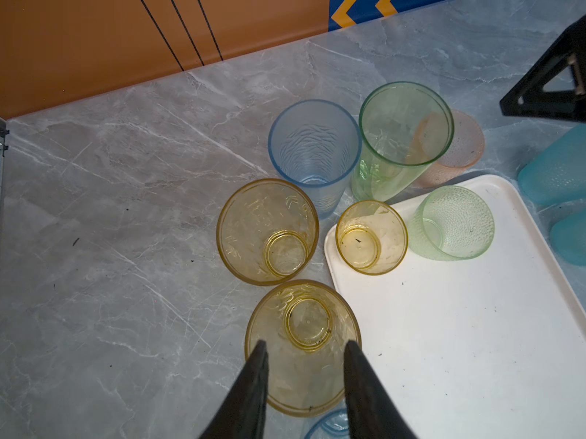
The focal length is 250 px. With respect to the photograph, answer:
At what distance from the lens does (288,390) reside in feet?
0.590

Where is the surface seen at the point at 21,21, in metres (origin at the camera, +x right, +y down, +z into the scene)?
(-0.359, -0.247, 0.343)

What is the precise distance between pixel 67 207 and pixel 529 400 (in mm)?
642

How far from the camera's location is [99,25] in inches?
14.45

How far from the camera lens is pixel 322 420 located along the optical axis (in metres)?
0.278

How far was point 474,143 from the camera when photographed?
0.272m

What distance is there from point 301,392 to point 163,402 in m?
0.220

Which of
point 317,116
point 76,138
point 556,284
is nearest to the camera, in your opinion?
point 317,116

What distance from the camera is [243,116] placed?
1.304 feet

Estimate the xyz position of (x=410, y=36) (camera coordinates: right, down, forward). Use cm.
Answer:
(20.4, -29.7, 40.9)

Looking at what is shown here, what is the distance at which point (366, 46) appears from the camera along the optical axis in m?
0.412

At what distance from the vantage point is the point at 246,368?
0.264 ft

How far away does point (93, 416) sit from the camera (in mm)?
309

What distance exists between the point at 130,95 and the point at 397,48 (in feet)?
1.502

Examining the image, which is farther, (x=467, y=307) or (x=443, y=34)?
(x=443, y=34)

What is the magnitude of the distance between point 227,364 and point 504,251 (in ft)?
1.231

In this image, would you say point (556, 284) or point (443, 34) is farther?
point (443, 34)

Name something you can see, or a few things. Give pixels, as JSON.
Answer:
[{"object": "blue glass", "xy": [314, 145]}, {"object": "tall green glass", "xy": [405, 125]}, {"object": "tall yellow glass", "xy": [308, 326]}]
